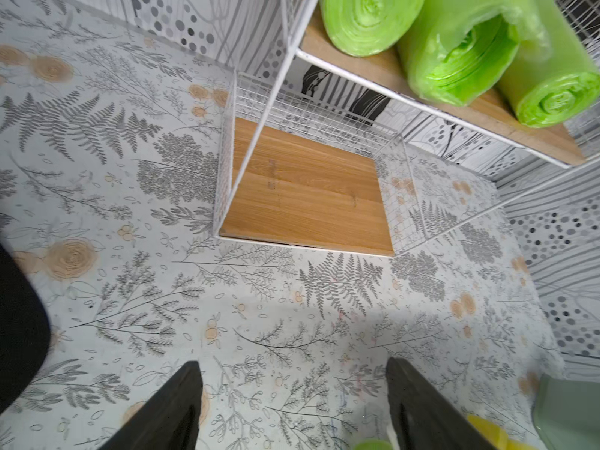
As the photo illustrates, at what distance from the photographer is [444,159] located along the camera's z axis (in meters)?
0.66

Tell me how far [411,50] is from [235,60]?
0.42m

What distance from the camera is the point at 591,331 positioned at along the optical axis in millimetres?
580

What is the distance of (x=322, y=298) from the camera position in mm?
353

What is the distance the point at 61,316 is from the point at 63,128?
0.665ft

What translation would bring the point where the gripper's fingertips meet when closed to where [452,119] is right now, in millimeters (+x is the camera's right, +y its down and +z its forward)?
(113, -122, 92)

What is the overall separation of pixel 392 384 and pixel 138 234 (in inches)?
11.46

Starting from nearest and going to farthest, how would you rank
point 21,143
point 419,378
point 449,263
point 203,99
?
1. point 419,378
2. point 21,143
3. point 203,99
4. point 449,263

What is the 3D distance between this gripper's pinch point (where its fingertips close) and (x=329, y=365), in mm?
256

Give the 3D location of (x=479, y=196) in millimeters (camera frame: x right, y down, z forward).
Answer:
(460, -68, 668)

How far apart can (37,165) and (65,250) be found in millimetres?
97

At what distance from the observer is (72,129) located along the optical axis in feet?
0.96

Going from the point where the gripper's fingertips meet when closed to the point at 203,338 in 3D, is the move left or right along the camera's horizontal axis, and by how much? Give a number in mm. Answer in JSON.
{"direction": "left", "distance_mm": 101}

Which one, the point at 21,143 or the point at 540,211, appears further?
the point at 540,211

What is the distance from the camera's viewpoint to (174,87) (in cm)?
37.7

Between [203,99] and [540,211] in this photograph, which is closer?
[203,99]

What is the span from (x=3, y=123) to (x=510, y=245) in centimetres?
92.1

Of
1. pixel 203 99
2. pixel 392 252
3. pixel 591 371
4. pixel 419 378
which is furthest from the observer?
pixel 591 371

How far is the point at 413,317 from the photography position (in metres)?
0.41

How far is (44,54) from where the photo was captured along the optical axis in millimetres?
310

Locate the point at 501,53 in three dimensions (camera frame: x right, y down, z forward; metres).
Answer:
(0.101, -0.081, 0.132)

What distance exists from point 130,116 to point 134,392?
0.31m

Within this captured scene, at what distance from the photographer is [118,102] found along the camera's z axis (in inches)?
12.96

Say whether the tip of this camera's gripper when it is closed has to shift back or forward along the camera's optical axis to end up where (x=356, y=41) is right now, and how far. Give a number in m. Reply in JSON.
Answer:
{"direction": "forward", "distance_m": 0.036}

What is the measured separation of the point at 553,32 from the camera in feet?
0.62

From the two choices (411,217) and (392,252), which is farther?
(411,217)

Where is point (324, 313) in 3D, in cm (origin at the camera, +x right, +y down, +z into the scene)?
(3.2, 11.3, 34.5)
